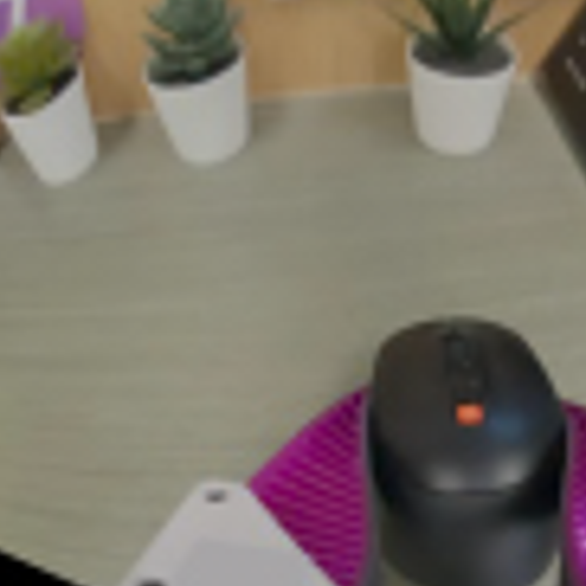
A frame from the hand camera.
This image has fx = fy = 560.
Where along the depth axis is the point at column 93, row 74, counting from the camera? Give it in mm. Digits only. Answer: 339
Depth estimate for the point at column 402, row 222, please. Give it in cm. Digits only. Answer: 28.3
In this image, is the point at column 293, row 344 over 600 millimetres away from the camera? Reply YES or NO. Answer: NO
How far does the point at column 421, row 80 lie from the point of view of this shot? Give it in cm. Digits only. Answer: 27.4
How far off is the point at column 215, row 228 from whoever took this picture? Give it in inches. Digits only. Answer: 11.8
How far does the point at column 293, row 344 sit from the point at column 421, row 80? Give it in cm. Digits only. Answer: 15.0
